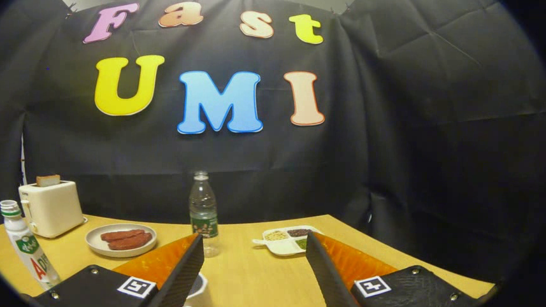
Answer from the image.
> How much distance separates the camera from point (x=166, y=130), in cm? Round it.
About 72 cm
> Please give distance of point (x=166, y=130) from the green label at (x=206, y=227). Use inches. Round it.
About 20 in
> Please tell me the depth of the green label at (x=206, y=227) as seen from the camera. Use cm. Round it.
About 41 cm
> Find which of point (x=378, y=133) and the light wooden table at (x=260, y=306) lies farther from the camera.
Point (x=378, y=133)
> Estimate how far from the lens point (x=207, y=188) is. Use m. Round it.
About 0.43 m
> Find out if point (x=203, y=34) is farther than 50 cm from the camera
Yes
